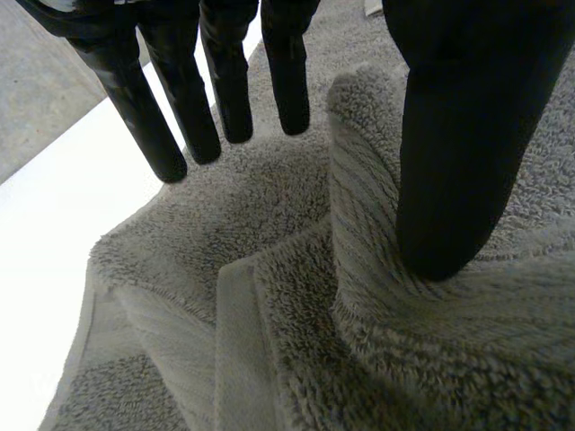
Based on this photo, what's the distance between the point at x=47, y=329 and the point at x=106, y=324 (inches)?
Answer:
2.7 in
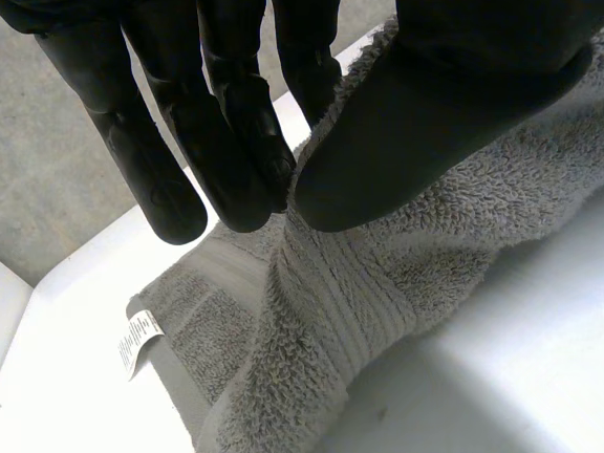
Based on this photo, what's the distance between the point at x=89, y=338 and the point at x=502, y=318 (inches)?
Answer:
14.2 in
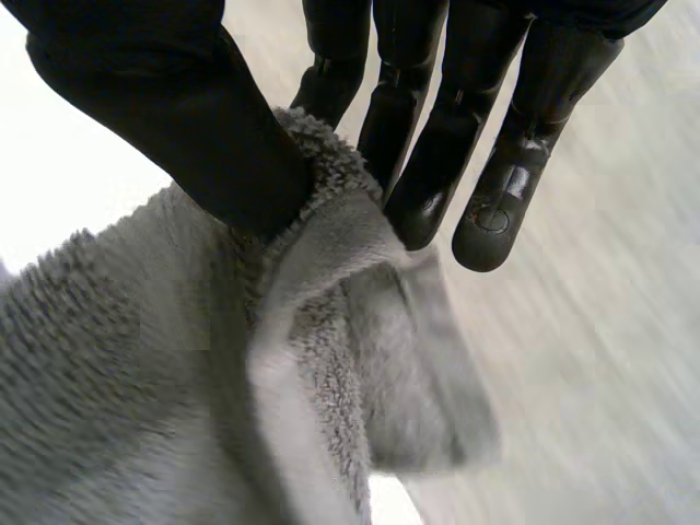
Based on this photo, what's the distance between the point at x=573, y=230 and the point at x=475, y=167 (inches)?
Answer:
5.4 in
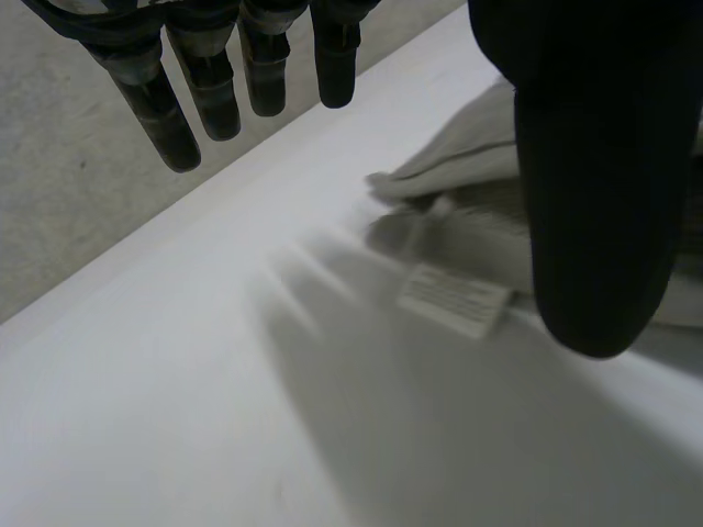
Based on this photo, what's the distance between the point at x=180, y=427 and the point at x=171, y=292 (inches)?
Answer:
5.9 in
